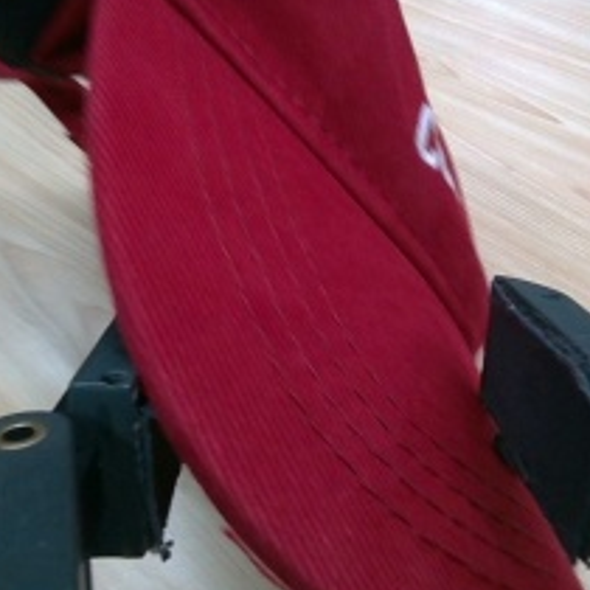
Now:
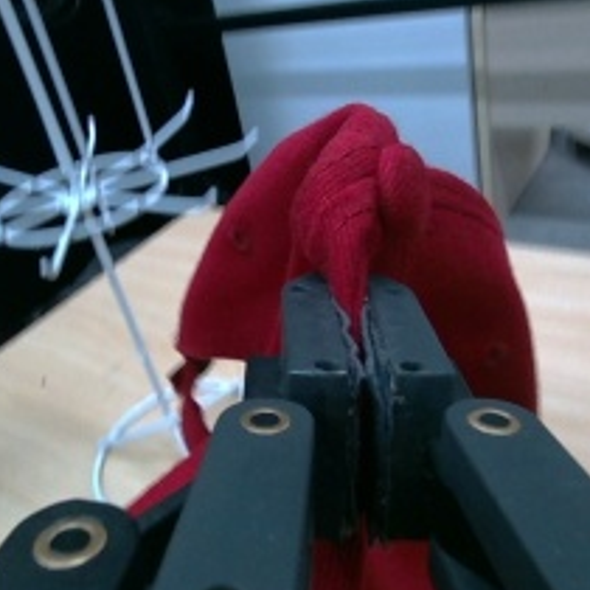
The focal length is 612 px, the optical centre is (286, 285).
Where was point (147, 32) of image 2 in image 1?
out of view
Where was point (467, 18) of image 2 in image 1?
out of view
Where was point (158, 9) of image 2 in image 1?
out of view
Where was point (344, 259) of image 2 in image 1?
moved
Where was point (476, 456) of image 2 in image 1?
on the gripper
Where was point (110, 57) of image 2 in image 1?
out of view
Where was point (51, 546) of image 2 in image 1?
on the gripper
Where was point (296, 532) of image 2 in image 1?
on the gripper
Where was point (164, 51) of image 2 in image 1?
out of view
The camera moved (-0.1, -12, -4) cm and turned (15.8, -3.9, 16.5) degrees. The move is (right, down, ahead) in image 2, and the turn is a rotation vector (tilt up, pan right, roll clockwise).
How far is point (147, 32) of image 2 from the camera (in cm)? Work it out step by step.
Match in image 1: out of view, so can't triangulate
Depth ≈ 150.7 cm
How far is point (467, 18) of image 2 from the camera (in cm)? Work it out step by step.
Match in image 1: out of view, so can't triangulate
Depth ≈ 133.5 cm
